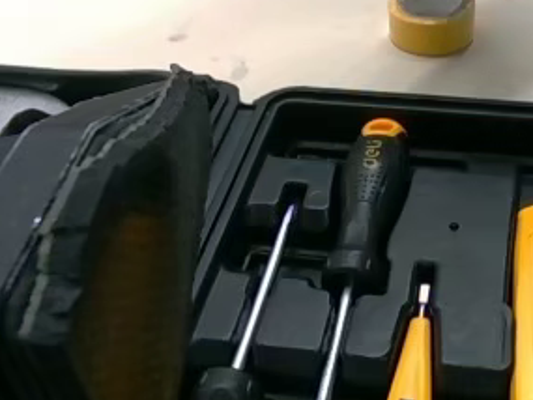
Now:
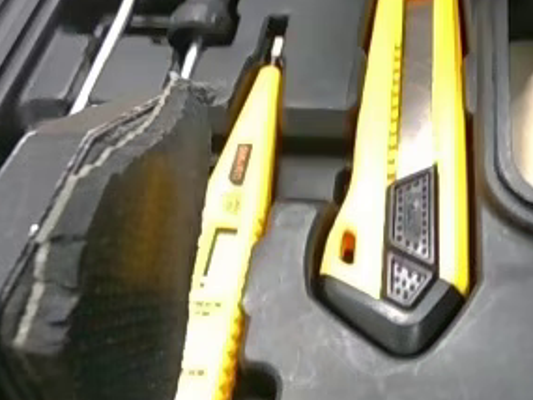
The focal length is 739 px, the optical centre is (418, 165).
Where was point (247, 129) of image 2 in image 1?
[406, 384]
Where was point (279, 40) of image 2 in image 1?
[425, 287]
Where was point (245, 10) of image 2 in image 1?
[394, 256]
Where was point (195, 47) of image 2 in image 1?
[348, 291]
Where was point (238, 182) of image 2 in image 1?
out of view
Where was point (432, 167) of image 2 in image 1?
out of view
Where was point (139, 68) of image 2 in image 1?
[299, 313]
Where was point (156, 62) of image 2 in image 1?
[315, 308]
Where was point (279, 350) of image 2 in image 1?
out of view
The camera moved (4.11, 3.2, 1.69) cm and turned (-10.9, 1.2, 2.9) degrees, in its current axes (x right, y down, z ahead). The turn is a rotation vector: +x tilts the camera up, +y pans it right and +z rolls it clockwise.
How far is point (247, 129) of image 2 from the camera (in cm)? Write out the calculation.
Match in image 1: (406, 384)
Lens distortion: small
With the camera's turn undone = (406, 384) rotated by (10.9, -1.2, -2.9) degrees = (398, 238)
Disparity in x = 398 - 247 = 151 px
Pixels from centre = 398 - 418 = -20 px
Depth = (focal length * move right - pixels from centre * move ahead) / disparity = (739 * 4.11 - (-20) * 1.69) / 151 = (3037.29 - (-33.8)) / 151 = 3071.09 / 151 = 20.3 cm
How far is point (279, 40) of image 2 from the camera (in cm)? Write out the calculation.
Match in image 1: (425, 287)
Lens distortion: small
With the camera's turn undone = (425, 287) rotated by (10.9, -1.2, -2.9) degrees = (412, 145)
Disparity in x = 412 - 279 = 133 px
Pixels from centre = 412 - 418 = -6 px
Depth = (focal length * move right - pixels from centre * move ahead) / disparity = (739 * 4.11 - (-6) * 1.69) / 133 = (3037.29 - (-10.14)) / 133 = 3047.43 / 133 = 22.9 cm
